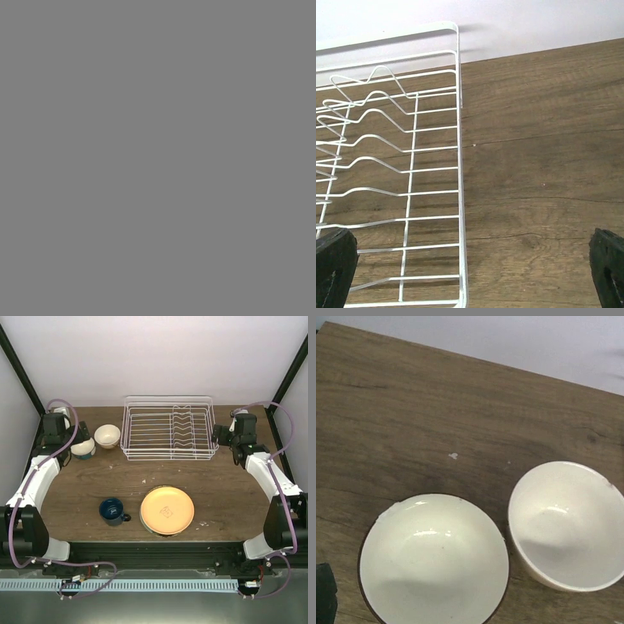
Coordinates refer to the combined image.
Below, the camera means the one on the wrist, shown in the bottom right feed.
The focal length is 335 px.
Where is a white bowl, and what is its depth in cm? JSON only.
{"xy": [433, 564], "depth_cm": 27.6}
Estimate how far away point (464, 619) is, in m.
0.239
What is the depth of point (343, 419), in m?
0.373
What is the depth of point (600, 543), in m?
0.312
